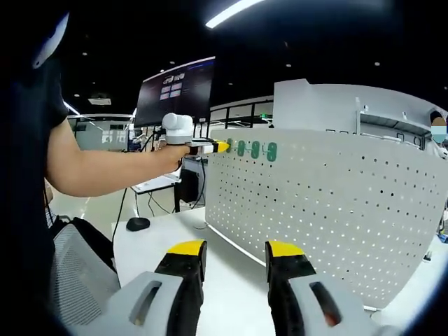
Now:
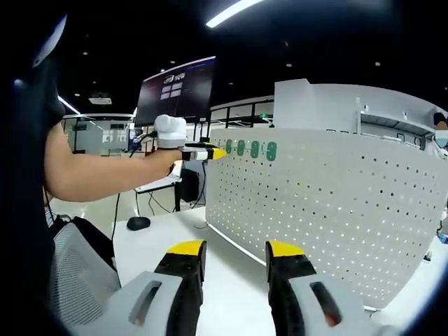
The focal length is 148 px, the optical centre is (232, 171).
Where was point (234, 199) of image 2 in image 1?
[234, 199]
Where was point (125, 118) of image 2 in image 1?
[125, 119]
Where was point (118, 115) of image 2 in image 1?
[118, 115]
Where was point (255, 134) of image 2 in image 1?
[255, 134]
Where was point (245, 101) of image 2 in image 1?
[244, 102]
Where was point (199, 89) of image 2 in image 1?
[198, 89]
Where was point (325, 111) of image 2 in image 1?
[325, 111]
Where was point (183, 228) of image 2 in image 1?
[182, 229]
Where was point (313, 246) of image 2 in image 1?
[314, 247]
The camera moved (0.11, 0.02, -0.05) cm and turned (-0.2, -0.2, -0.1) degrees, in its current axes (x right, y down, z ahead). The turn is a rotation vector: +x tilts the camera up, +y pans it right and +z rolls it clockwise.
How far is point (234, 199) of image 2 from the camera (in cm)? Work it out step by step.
Match in image 1: (234, 199)
Lens distortion: small
Without the rotation = (234, 199) rotated by (0.2, 0.2, 0.1) degrees = (234, 198)
Disparity in y = 198 - 199 = -1 px, too small to triangulate
Depth by eye ≈ 44.5 cm
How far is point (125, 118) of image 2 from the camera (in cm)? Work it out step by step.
Match in image 1: (125, 119)
Lens distortion: too large to triangulate
Depth by eye ≈ 490.7 cm
